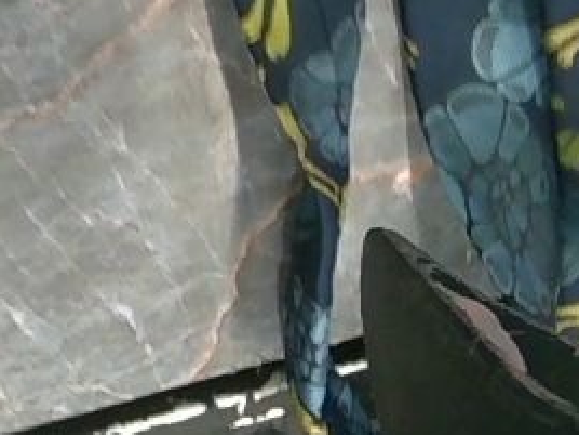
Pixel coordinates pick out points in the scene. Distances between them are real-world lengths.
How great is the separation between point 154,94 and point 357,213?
2.50 inches

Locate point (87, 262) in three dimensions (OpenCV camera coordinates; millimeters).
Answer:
(-50, 11, 226)

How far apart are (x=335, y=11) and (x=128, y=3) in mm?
47

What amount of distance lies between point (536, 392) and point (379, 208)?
0.523 ft

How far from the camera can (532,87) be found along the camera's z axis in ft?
0.786

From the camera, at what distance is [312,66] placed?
0.208 metres

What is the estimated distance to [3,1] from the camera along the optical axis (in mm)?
195

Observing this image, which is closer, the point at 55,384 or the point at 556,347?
the point at 556,347

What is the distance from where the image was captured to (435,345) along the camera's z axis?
0.368 feet

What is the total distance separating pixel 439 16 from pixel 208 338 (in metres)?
0.100

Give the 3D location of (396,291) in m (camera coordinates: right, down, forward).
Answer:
(0.014, 0.010, 0.128)

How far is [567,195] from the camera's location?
0.250 meters

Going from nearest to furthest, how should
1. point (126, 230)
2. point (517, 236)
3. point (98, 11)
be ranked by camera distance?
point (98, 11) → point (126, 230) → point (517, 236)

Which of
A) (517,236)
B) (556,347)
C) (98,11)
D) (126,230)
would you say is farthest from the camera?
(517,236)

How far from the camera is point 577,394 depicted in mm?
89

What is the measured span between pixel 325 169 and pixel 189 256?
4.3 cm

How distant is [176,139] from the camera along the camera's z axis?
222mm

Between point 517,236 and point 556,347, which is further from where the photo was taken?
point 517,236

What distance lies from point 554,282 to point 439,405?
16.0cm

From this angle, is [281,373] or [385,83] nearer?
[385,83]

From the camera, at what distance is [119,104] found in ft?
0.700

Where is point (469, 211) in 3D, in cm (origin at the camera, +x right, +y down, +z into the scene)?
(4.5, -0.2, 24.6)

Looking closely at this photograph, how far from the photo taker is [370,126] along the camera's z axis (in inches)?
9.39
